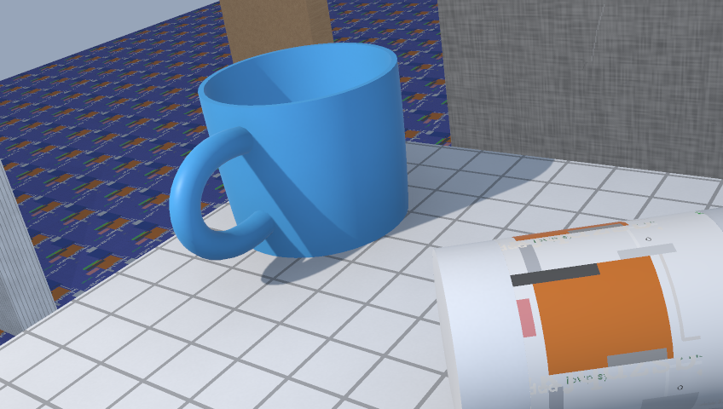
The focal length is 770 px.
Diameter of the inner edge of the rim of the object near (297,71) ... 2.8 in
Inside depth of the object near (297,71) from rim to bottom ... 2.2 in
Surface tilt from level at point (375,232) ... 85 degrees
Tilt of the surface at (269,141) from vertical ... 1 degree
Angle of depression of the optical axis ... 26 degrees
